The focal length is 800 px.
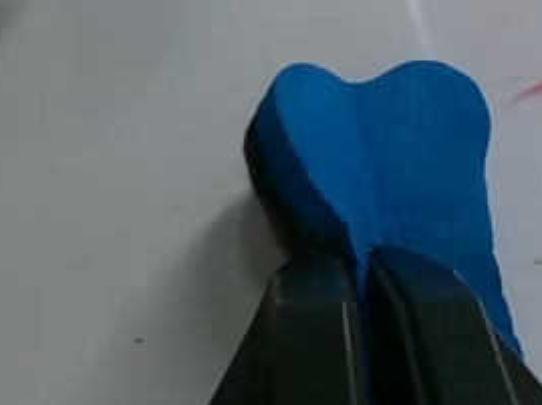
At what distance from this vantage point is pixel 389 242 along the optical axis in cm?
10.4

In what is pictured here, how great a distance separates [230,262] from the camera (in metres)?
0.125

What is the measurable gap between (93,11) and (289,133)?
0.071 meters

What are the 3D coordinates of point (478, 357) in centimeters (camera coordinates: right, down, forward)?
(1.8, 1.4, 7.0)

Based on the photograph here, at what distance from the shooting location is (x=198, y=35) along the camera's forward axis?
0.482 ft

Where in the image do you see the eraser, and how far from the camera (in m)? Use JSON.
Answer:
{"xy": [383, 174], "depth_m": 0.112}

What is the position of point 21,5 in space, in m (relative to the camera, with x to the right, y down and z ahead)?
(-0.050, -0.040, 0.158)

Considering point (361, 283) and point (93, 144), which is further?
point (93, 144)

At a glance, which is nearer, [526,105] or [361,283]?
[361,283]

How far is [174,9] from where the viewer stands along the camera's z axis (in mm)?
151

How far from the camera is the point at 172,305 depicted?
0.124 meters

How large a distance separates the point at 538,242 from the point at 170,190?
0.194 feet

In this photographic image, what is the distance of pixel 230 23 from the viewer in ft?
0.483

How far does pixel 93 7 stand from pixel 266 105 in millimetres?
64

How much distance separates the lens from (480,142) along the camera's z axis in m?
0.114

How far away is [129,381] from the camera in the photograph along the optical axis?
12.0cm

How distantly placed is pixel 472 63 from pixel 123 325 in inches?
2.84
